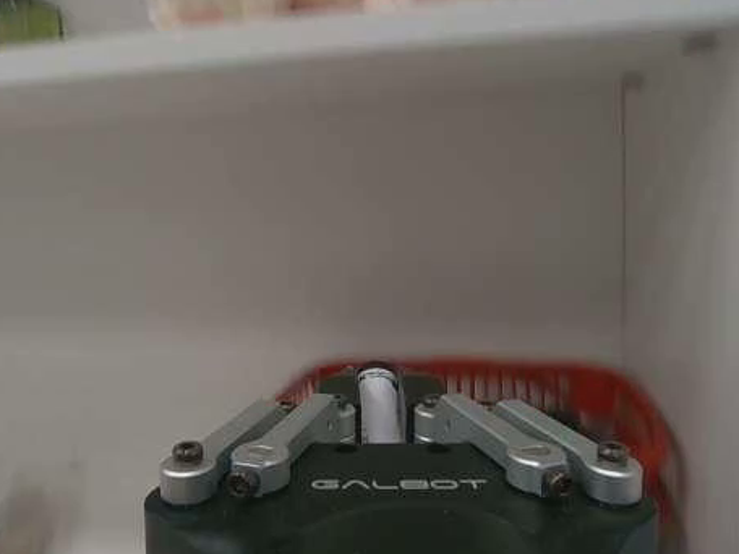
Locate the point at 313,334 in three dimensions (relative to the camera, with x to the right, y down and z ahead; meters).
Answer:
(-0.047, 0.048, 0.535)

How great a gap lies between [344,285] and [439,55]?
0.270 meters

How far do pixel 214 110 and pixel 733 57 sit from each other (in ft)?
1.132

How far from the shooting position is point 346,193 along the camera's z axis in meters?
0.510

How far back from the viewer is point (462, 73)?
0.341m

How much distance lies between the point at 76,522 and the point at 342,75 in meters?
0.414

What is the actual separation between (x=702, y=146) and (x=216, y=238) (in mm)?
372

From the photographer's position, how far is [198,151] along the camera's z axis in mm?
525

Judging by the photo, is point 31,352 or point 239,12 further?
point 31,352

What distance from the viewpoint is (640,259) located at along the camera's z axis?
433mm

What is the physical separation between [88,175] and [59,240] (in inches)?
2.66

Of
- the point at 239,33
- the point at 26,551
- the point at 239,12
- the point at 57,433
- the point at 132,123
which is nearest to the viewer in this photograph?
the point at 239,33

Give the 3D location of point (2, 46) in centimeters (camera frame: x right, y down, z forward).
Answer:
(-30.3, -19.1, 49.8)

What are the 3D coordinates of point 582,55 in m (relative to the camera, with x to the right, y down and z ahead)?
(0.103, -0.107, 0.303)

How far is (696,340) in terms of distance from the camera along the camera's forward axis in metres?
0.325

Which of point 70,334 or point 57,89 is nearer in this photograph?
point 57,89

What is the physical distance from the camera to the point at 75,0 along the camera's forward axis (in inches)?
20.58

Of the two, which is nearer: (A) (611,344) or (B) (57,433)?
(A) (611,344)

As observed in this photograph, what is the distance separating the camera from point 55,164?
0.550m

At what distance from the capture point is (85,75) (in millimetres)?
287

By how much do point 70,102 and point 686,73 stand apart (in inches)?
13.70

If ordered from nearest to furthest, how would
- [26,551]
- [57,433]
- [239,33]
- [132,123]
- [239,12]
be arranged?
[239,33] < [239,12] < [26,551] < [132,123] < [57,433]

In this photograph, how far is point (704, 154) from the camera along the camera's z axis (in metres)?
0.307
